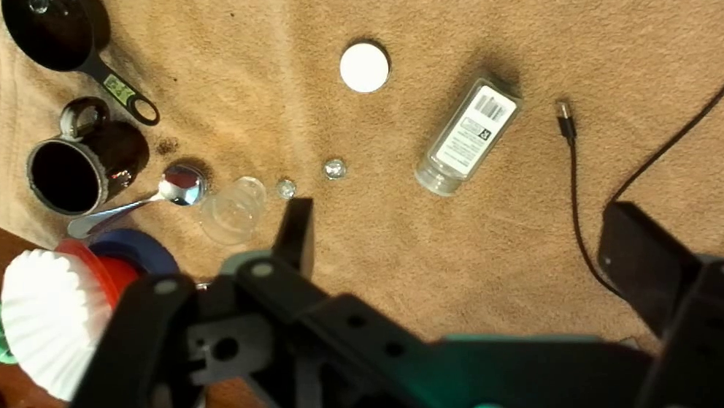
- Which of the green tag and the white label is at the front, depth-wise?
= white label
- Let me know the depth of the dark mug. Use cm.
= 50.0
- From this photo, how wide is the white label in cm?
= 3.1
